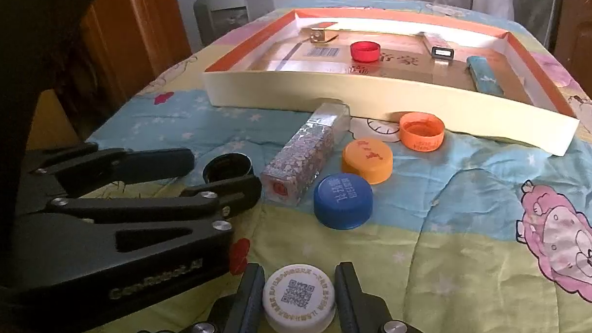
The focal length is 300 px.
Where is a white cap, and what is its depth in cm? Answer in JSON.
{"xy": [297, 297], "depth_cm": 11.0}
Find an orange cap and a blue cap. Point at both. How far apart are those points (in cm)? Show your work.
Orange cap: at (368, 158), depth ~ 16.2 cm
Blue cap: at (341, 196), depth ~ 14.2 cm
Gap in the image plane ~ 2.7 cm
Depth gap = 16.2 - 14.2 = 2.0 cm
Straight-line distance = sqrt(gap in the image plane**2 + depth gap**2) = sqrt(2.7**2 + 2.0**2) = 3.4 cm
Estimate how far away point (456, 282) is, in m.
0.116
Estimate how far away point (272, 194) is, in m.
0.164
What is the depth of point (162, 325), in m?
0.118
